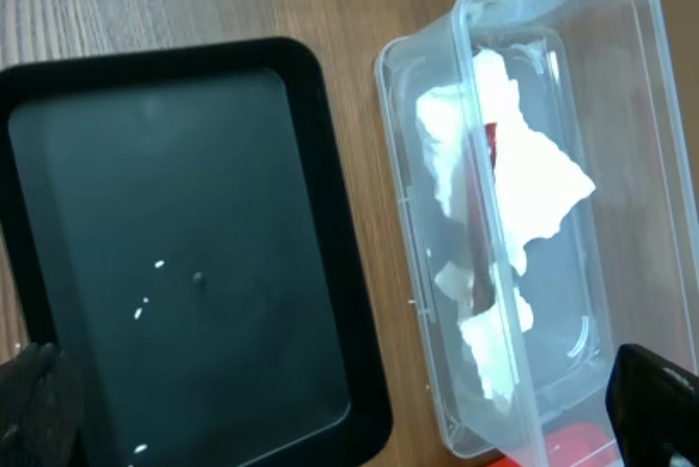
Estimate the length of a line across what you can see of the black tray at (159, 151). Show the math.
Physical size ≈ 19.8 cm
Opposite edges: (23, 304), (352, 235)
Size in the image = √((352 - 23)² + (304 - 235)²) = 336 px
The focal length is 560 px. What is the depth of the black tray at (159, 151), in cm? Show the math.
Distance = focal length × physical size / size in the image = 560 × 19.8 / 336 = 33.0 cm
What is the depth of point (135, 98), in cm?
33.4
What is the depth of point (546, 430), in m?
0.446
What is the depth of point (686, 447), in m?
0.074
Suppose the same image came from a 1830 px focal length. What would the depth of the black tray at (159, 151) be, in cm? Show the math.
Distance = focal length × physical size / size in the image = 1830 × 19.8 / 336 = 107.8 cm
